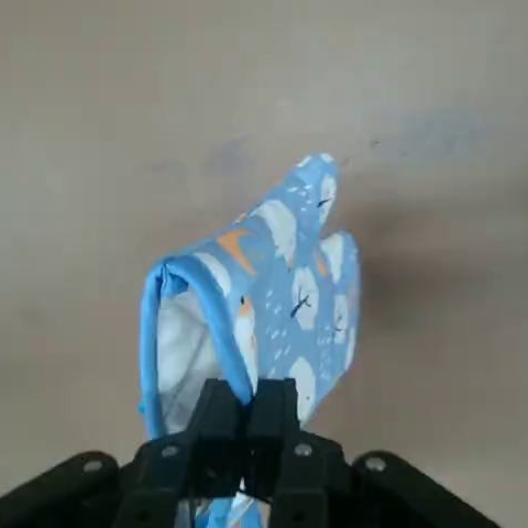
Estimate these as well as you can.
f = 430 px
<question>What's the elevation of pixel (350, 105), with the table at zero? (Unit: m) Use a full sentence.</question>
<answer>Measured up from the table, pixel (350, 105) is at 0.000 metres.</answer>
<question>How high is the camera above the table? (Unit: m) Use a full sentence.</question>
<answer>The camera is 0.453 metres above the table.</answer>
